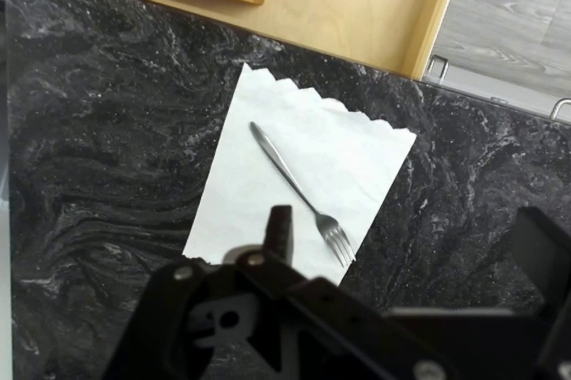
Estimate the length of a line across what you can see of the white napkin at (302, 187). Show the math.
Real size: about 19.5 cm
Edges: (214, 158), (376, 212)
Size in the image = sqrt((376 - 214)^2 + (212 - 158)^2) = 171 px
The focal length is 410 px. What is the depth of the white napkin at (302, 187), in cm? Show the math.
Distance from the camera = focal length * real size / size in the image = 410 * 19.5 / 171 = 46.8 cm
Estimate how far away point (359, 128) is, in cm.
43.9
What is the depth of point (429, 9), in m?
0.489
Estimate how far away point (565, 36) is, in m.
1.218
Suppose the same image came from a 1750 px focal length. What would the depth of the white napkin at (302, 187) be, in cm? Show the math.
Distance from the camera = focal length * real size / size in the image = 1750 * 19.5 / 171 = 199.6 cm
